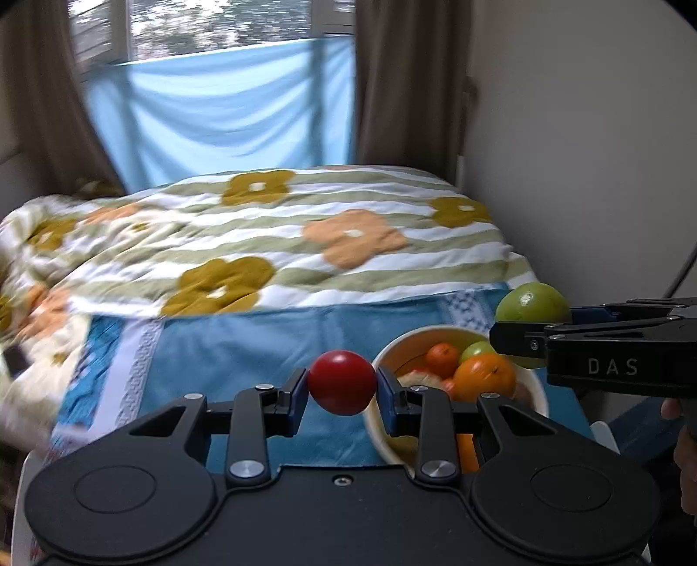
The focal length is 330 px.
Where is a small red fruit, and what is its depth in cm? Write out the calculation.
Pixel: (342, 382)
Edge pixels: (312, 364), (371, 399)
Span in the image = √((371 − 312)² + (399 − 364)²) = 69 px
Real span ≈ 2.9 cm
Depth = focal length × real span ÷ span in the image = 330 × 2.9 ÷ 69 = 13.9 cm
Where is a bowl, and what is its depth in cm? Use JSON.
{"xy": [390, 348], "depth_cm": 34.6}
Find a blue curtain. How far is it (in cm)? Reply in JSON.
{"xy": [227, 118], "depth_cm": 129.3}
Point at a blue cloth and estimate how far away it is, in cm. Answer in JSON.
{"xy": [244, 344], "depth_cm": 38.8}
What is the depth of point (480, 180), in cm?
125.7
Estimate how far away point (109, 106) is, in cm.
106.7
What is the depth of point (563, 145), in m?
0.744
